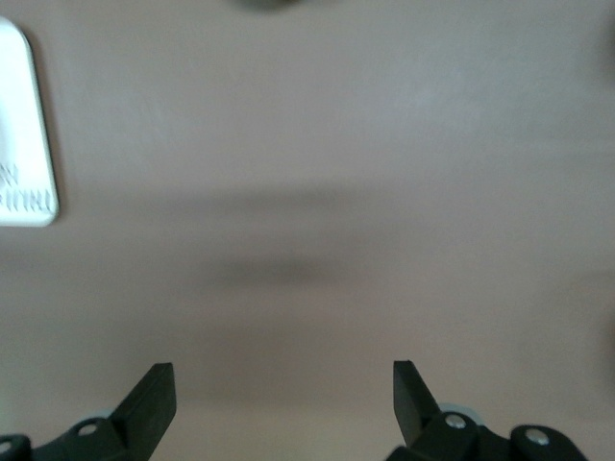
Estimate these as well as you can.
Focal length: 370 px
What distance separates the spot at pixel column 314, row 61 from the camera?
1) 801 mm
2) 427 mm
2)
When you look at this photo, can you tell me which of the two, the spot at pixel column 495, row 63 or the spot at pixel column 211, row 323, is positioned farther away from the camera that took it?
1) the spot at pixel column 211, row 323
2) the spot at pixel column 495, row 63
1)
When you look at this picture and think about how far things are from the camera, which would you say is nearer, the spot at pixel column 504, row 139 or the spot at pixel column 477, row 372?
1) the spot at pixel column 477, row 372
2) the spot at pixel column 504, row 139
2)
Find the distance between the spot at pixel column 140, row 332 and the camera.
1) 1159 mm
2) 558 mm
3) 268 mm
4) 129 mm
2)
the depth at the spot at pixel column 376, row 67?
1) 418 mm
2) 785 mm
1)
